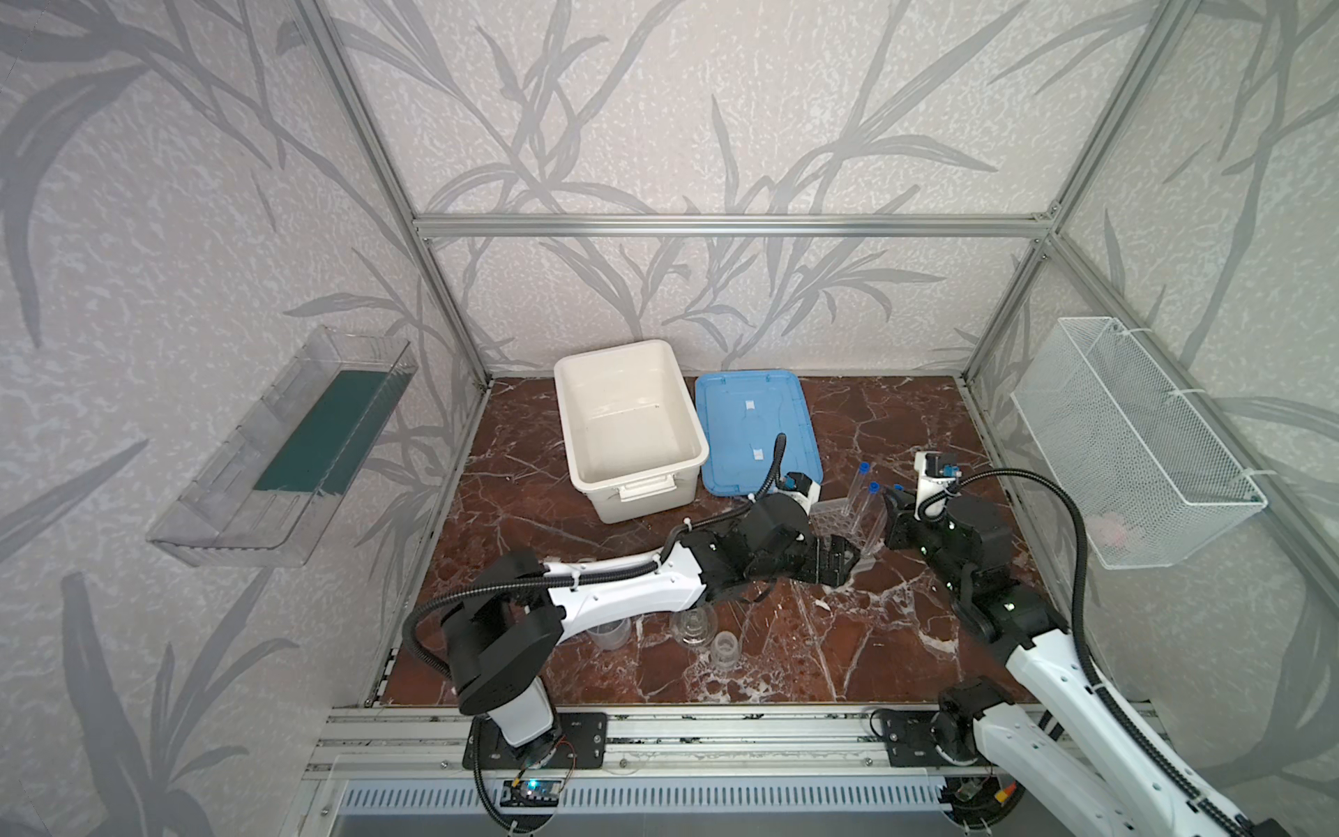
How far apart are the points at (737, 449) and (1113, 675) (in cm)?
75.1
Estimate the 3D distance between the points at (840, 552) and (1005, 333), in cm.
76.4
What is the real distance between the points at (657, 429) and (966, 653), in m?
0.709
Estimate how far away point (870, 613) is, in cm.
87.9
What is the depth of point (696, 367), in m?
1.262
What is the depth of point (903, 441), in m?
1.114
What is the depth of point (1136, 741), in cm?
44.9
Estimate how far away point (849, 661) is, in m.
0.829
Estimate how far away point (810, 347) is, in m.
1.231
